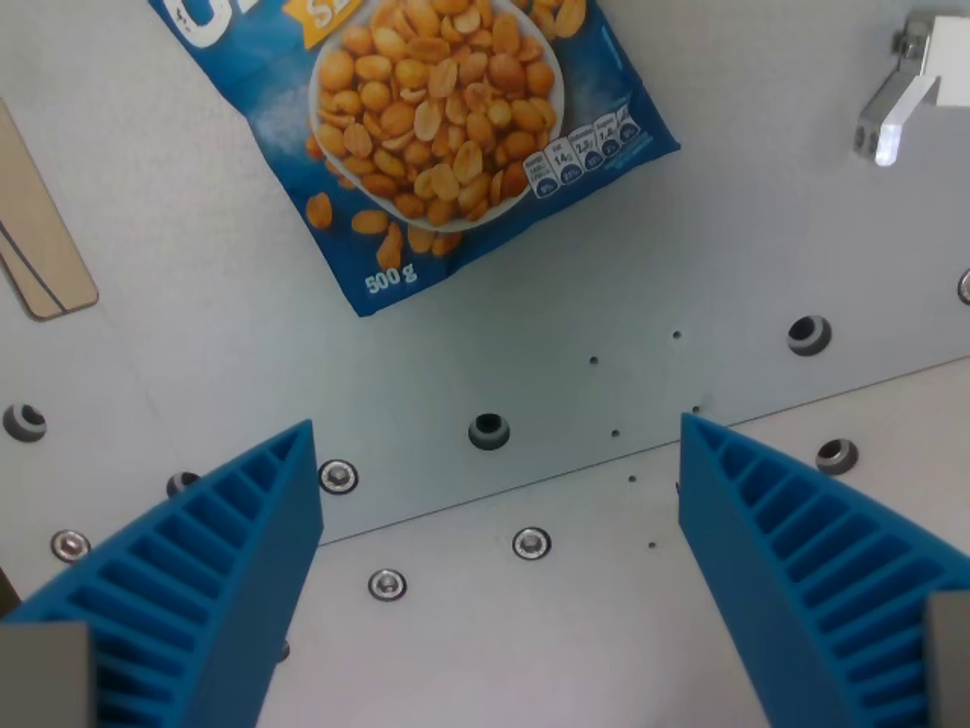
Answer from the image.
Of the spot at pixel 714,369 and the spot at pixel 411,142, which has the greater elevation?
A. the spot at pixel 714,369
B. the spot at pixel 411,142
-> B
